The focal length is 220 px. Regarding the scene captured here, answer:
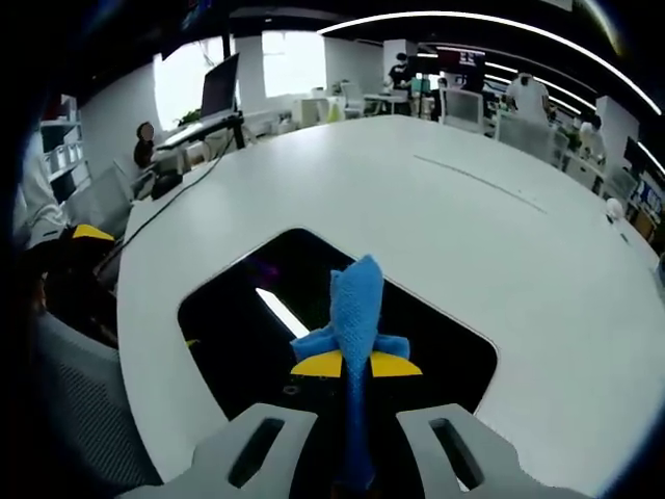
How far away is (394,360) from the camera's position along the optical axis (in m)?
0.10

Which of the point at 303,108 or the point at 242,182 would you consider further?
the point at 303,108

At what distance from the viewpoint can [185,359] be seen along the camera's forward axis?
128mm

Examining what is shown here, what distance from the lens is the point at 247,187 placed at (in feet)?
1.11

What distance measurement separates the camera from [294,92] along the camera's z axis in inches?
147.20

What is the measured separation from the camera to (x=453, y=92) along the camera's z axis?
141.6 centimetres

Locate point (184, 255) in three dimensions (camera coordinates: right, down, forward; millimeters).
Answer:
(-198, 0, 219)

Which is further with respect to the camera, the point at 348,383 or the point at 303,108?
the point at 303,108

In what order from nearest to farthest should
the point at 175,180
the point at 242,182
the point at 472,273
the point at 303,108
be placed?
1. the point at 472,273
2. the point at 242,182
3. the point at 175,180
4. the point at 303,108

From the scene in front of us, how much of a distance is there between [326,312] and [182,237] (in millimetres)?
243

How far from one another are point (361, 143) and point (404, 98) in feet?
12.22

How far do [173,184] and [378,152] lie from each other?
19.95 inches

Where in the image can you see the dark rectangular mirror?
[244,327]

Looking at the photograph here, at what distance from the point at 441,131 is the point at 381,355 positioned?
0.84 metres

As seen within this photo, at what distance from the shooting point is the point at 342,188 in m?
0.31

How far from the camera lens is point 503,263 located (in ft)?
0.62

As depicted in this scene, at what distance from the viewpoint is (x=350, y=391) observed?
3.32 inches

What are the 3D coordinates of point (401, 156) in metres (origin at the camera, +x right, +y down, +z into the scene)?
(0.120, -0.207, 0.419)

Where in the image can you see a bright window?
(296, 59)
